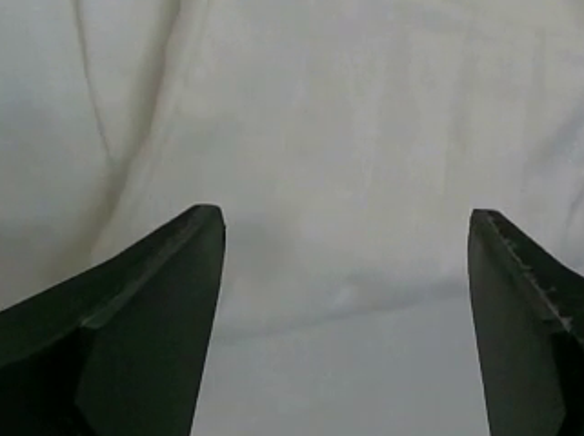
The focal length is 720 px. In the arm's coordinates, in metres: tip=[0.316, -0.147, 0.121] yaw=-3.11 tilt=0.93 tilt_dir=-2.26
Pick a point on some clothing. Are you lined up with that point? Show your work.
Clothing: at (401, 64)
Spot straight below the gripper: (128, 135)
Offset right in the image ≈ 0.115 m
Offset up in the image ≈ 0.013 m
Image right, in the arm's axes = (cos(yaw), sin(yaw)) = (cos(-3.11), sin(-3.11)) = (-1.000, -0.032)
Image up, in the arm's axes = (-sin(yaw), cos(yaw)) = (0.032, -1.000)
Move = offset right · image right + offset up · image up = 0.115 · (-1.000, -0.032) + 0.013 · (0.032, -1.000) = (-0.115, -0.017) m
New position = tip + move = (0.316, -0.147) + (-0.115, -0.017) = (0.201, -0.164) m
Distance to move = √((-0.115)² + (-0.017)²) = 0.116 m
Lined up (within 0.02 m)? 0.116 ≥ 0.02, so no
